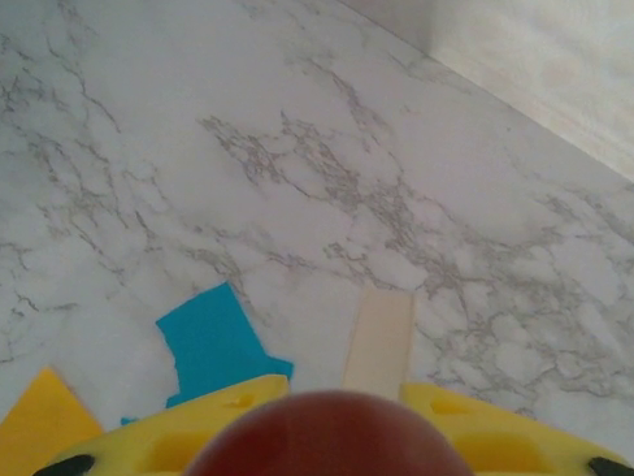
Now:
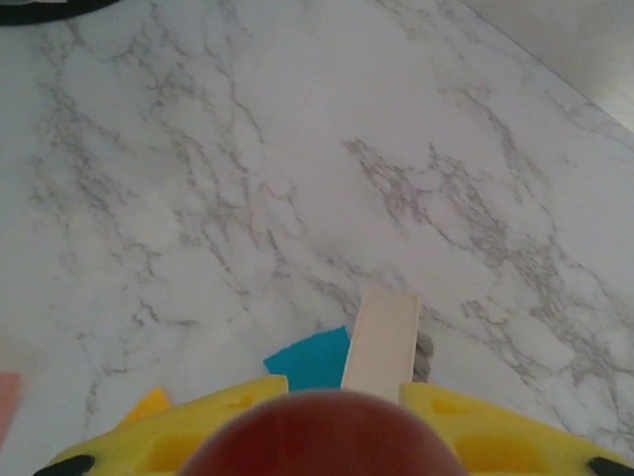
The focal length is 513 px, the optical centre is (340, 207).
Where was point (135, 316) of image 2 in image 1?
[14, 309]
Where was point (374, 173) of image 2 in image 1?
[231, 145]
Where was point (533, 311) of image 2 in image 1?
[388, 243]
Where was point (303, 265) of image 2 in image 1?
[173, 238]
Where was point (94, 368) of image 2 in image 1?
out of view
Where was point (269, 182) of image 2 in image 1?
[131, 168]
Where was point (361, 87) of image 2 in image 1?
[211, 69]
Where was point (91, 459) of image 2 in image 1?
on the gripper
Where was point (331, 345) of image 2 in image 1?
[208, 302]
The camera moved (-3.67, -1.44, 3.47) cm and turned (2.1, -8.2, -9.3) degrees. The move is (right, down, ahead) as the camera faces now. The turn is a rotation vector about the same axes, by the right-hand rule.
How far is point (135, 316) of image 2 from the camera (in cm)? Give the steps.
In image 1: (14, 309)
Lens distortion: small
With the camera's turn undone = (14, 309) rotated by (-2.1, 8.2, 9.3) degrees = (95, 275)
Disparity in y = 275 − 316 = -41 px
Pixels from centre = 275 − 207 = 68 px
Depth = (focal length × move down − pixels from centre × move ahead) ÷ disparity = (513 × (-1.44) − 68 × 3.47) ÷ (-41) = (-738.72 − 235.96) ÷ (-41) = -974.68 ÷ (-41) = 23.8 cm
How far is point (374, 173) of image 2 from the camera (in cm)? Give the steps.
In image 1: (231, 145)
Lens distortion: small
With the camera's turn undone = (231, 145) rotated by (-2.1, 8.2, 9.3) degrees = (316, 154)
Disparity in x = 316 − 374 = -58 px
Pixels from centre = 316 − 340 = -24 px
Depth = (focal length × move right − pixels from centre × move ahead) ÷ disparity = (513 × (-3.67) − (-24) × 3.47) ÷ (-58) = (-1882.71 − (-83.28)) ÷ (-58) = -1799.43 ÷ (-58) = 31.0 cm
